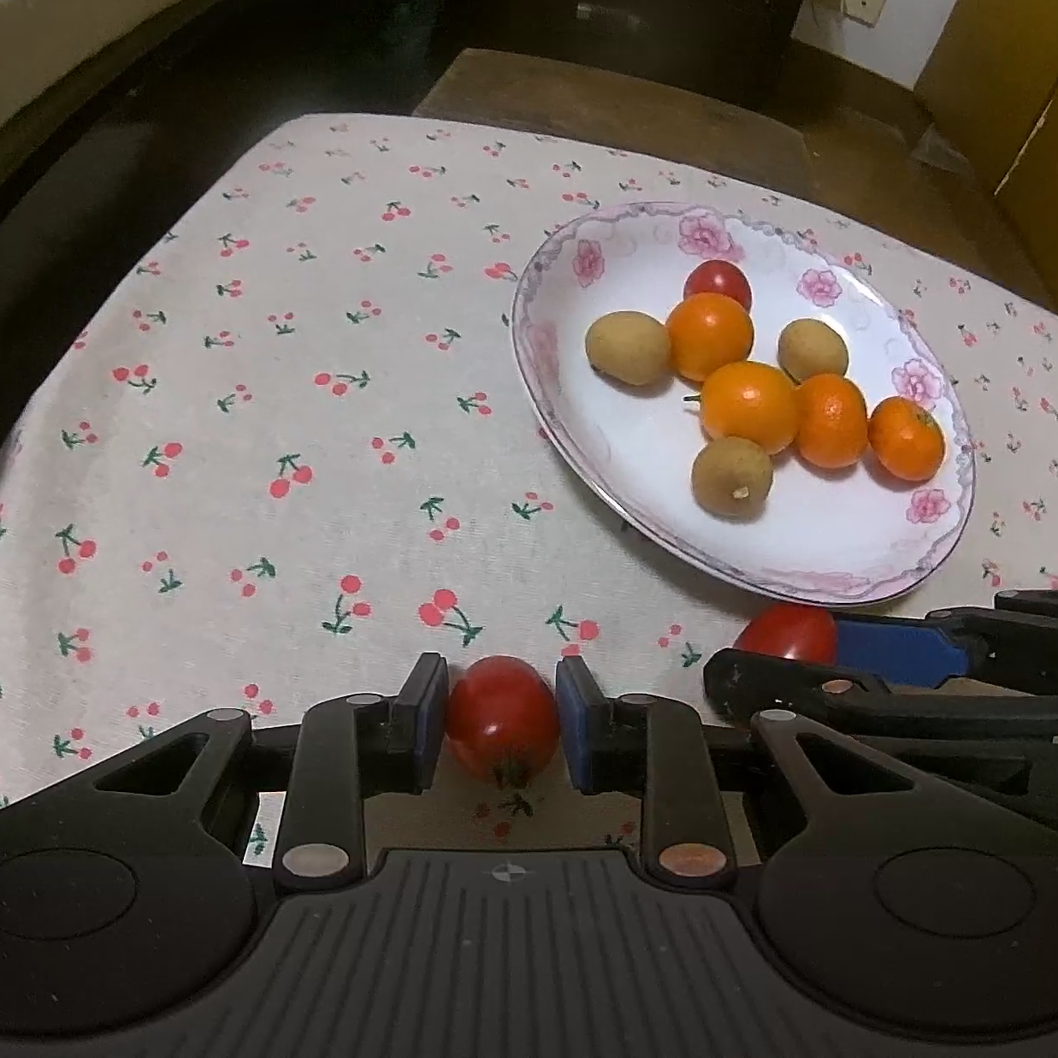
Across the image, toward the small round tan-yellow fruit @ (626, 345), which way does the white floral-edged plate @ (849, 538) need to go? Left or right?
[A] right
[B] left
[B]
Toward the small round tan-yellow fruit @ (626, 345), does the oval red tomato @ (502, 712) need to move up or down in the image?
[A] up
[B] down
[A]
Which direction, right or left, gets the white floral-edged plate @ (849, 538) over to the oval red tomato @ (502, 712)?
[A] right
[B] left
[B]
